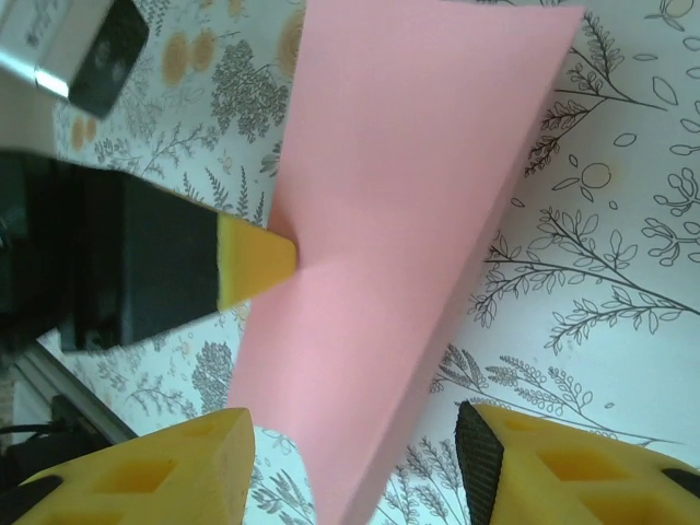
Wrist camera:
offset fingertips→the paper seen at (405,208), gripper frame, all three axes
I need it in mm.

right 18 millimeters / up 24 millimeters / forward 78 millimeters

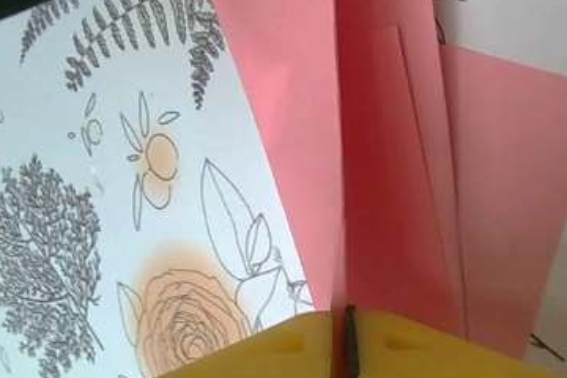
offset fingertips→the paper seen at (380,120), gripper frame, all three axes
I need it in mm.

right 6 millimeters / up 26 millimeters / forward 23 millimeters

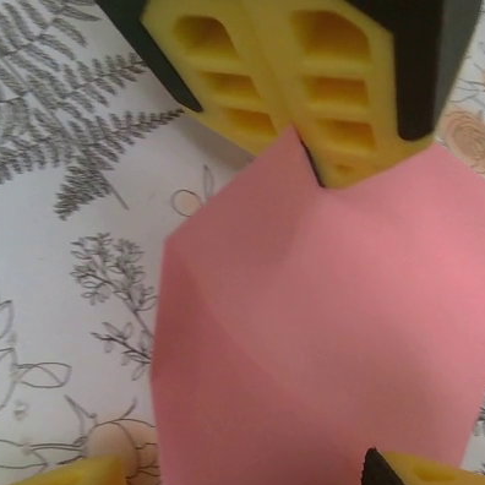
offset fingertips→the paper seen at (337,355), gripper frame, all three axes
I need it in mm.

right 24 millimeters / up 5 millimeters / forward 36 millimeters

